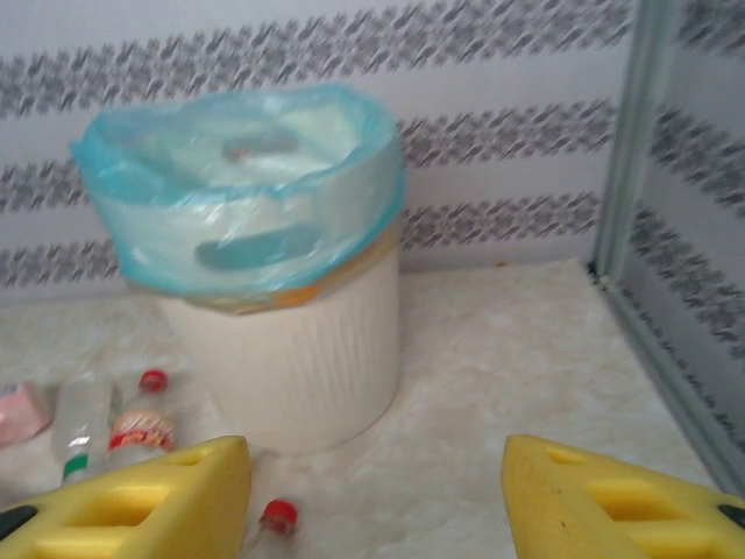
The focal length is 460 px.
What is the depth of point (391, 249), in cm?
40.0
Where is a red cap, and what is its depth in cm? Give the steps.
Location: (281, 512)
Opposite edges: (264, 511), (296, 520)
Size in pixels = √((296 − 264)² + (520 − 511)²) = 33 px
Actual size ≈ 3.0 cm
Depth = focal length × actual size ÷ size in pixels = 460 × 3.0 ÷ 33 = 41.8 cm
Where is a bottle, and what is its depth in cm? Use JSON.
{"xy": [143, 427], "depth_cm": 46.2}
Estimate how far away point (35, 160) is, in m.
0.66
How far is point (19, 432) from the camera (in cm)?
52.3
